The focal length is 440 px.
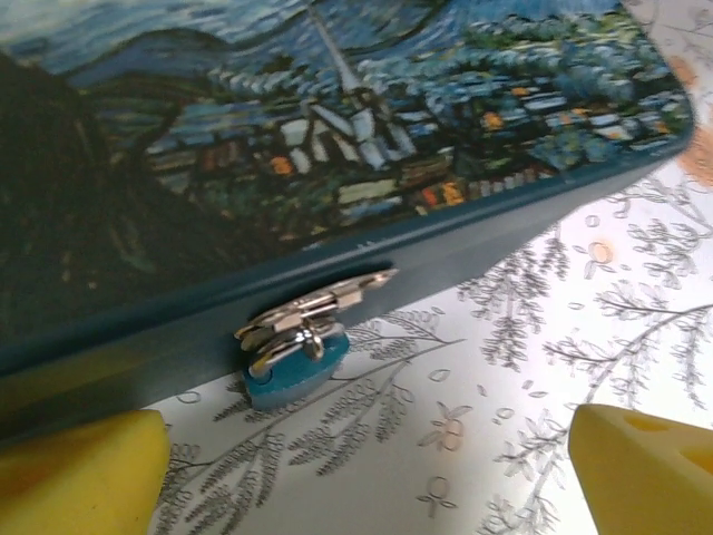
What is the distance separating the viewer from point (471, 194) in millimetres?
61

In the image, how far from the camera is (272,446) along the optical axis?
11.1 cm

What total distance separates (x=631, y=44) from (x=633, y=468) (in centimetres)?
8.3

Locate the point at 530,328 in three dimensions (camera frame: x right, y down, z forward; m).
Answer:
(0.057, 0.020, 0.145)

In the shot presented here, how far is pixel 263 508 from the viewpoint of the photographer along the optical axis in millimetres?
106

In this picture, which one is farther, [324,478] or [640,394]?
[640,394]

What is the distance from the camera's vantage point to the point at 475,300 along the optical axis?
0.144 meters

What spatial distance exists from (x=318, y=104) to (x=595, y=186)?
1.89 inches

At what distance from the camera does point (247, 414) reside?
0.370 ft

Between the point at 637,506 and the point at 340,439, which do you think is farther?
the point at 340,439

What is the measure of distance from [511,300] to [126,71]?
129 millimetres

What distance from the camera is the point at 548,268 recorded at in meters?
0.157

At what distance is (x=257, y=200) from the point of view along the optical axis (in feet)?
0.174

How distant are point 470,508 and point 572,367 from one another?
5.8cm

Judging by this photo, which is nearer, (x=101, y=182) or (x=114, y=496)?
(x=101, y=182)

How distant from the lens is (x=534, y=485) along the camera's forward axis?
126 millimetres

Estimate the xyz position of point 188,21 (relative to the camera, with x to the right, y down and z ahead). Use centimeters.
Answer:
(-2.4, -3.5, 6.0)
